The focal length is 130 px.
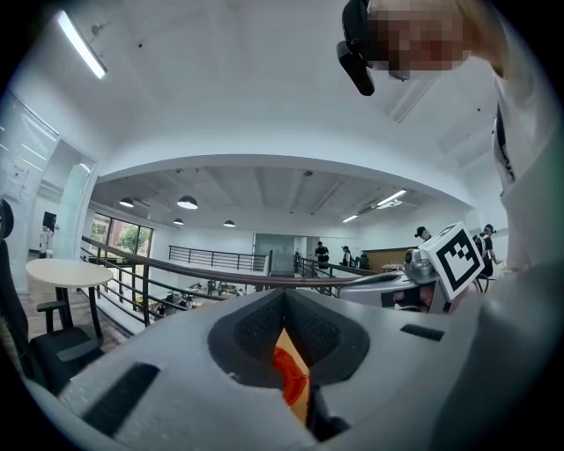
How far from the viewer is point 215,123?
4.515 ft

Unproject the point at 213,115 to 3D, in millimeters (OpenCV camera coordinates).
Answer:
(-926, -1473, 1416)

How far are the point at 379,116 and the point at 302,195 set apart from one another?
3897 millimetres

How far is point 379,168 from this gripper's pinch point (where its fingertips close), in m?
1.82

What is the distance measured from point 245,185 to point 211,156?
144.16 inches

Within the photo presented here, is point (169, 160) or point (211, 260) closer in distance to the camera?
point (169, 160)

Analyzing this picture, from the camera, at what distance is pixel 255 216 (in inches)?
272.88

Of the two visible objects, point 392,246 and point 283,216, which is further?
point 283,216

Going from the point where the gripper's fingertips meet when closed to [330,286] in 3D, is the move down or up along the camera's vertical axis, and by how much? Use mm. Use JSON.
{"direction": "down", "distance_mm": 520}

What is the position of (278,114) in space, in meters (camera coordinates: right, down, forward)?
(-0.042, -1.400, 1.428)

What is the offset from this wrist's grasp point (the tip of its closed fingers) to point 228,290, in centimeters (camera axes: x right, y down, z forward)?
(-298.3, 375.0, 667.9)

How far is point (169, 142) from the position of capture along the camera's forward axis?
131.4cm

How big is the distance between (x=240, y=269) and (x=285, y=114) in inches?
271.99

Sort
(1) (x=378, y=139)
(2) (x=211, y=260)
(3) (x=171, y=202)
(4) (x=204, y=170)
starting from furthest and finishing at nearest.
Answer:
1. (2) (x=211, y=260)
2. (3) (x=171, y=202)
3. (4) (x=204, y=170)
4. (1) (x=378, y=139)

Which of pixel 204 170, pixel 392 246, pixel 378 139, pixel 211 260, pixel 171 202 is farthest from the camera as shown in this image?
pixel 211 260

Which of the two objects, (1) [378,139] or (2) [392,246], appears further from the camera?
(2) [392,246]

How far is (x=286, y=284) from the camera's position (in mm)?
1077

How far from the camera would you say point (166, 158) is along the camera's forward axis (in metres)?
1.25

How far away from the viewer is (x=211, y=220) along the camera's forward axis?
265.69 inches

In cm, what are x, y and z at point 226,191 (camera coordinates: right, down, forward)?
(-228.5, -132.9, 529.6)

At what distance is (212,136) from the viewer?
4.336 ft

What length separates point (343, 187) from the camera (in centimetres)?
429.8

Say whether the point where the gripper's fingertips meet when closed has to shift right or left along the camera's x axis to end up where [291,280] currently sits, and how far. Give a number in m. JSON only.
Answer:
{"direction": "right", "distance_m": 0.077}

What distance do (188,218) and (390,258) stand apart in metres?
10.33

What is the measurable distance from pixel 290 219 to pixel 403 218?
16.861 feet

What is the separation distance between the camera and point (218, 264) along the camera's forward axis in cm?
669.6

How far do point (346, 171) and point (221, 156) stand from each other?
142.8 cm
